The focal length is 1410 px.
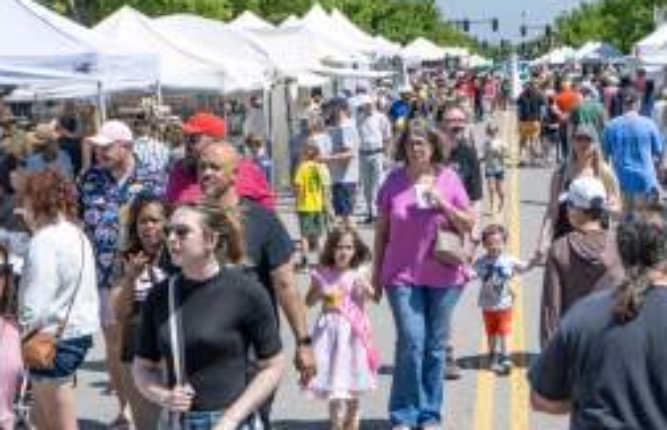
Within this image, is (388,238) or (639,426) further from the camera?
(388,238)

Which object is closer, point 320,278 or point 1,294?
point 1,294

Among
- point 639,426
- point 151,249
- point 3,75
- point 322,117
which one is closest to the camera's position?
point 639,426

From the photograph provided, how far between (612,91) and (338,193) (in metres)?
14.9

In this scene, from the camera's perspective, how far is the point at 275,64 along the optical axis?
2606cm

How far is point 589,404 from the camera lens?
412 cm

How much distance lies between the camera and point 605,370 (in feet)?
13.4

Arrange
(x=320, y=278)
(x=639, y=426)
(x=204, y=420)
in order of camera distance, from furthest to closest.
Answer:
(x=320, y=278) > (x=204, y=420) > (x=639, y=426)

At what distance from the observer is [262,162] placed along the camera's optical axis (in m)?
21.2

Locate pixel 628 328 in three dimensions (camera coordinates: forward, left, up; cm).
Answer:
(407, -87, -33)

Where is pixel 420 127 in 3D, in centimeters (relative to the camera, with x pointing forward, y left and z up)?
(884, -55, 54)

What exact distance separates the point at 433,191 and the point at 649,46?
2621 centimetres

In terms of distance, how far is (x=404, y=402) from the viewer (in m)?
8.96

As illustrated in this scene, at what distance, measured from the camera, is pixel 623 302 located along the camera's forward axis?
13.5 feet

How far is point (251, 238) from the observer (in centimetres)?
693

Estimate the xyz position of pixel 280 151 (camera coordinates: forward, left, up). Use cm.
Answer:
(2726, 98, 120)

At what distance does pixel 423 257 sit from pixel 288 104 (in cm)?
2010

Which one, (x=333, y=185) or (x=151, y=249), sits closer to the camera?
(x=151, y=249)

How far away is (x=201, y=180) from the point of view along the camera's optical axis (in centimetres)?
702

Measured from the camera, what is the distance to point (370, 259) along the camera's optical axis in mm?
8801

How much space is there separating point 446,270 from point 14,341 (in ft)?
13.0

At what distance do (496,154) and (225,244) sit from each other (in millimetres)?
16851

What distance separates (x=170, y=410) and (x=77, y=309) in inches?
95.5
